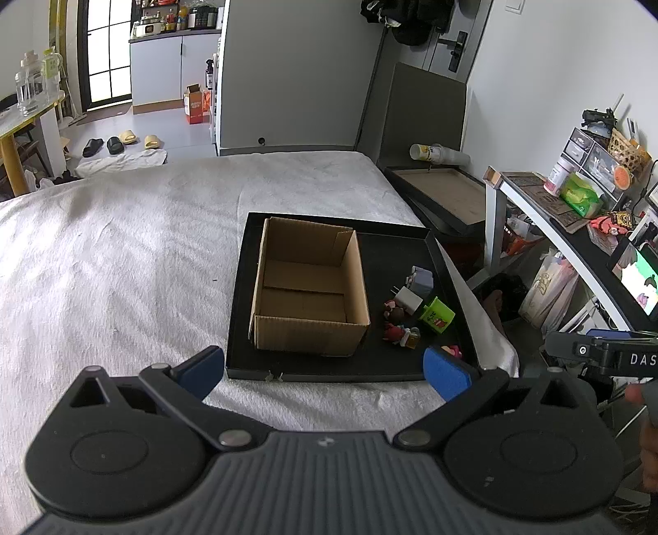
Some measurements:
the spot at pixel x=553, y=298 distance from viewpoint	651 millimeters
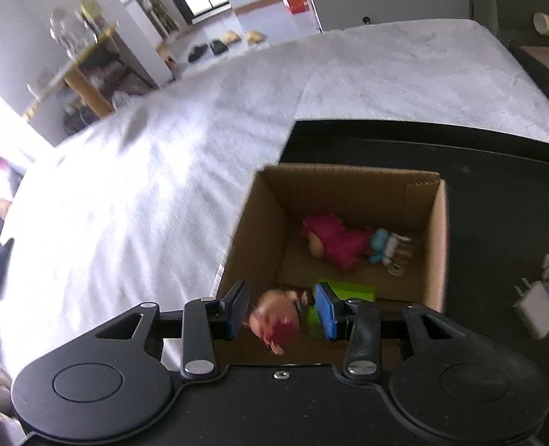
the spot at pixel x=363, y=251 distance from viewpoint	221 millimeters
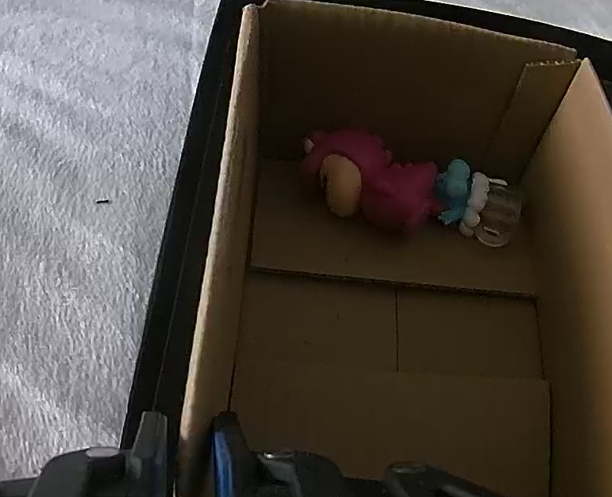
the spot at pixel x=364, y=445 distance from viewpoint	198 millimeters
